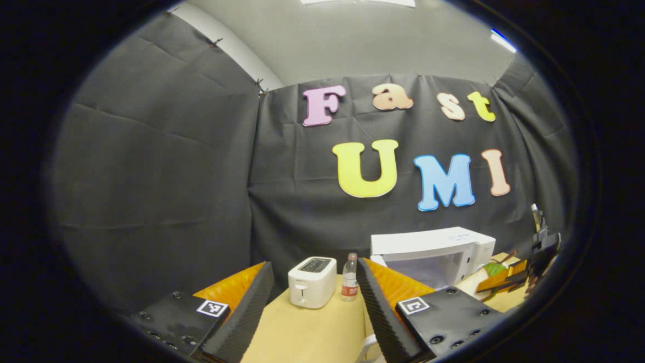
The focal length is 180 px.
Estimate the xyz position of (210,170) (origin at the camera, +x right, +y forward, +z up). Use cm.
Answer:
(-53.3, 71.9, 6.3)

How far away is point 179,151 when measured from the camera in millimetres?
566

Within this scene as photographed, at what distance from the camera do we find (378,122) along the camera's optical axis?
953 millimetres

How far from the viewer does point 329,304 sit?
1.706ft

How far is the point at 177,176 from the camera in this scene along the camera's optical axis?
0.547 m

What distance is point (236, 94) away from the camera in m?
0.920

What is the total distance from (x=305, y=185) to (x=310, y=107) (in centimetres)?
60.7

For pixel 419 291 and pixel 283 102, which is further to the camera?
pixel 283 102

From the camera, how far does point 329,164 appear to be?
3.084ft

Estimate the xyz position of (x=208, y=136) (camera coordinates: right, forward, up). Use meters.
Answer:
(-0.564, 0.717, 0.257)

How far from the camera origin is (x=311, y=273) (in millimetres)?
517

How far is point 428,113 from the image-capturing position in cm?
88.4

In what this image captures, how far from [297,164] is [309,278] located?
69.3 centimetres

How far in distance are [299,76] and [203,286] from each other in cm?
313.7

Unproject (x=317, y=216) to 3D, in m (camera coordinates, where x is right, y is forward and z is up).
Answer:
(-0.026, 0.890, -0.205)

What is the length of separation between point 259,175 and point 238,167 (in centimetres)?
14.0

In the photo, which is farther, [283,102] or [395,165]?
[283,102]

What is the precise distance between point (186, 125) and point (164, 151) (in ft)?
0.617

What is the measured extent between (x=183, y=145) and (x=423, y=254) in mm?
1025

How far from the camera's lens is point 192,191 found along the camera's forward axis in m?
0.610

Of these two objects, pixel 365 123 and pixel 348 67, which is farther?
pixel 348 67

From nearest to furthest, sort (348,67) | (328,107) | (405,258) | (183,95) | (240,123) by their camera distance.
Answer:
(405,258), (183,95), (240,123), (328,107), (348,67)

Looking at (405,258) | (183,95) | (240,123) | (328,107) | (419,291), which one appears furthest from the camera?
(328,107)
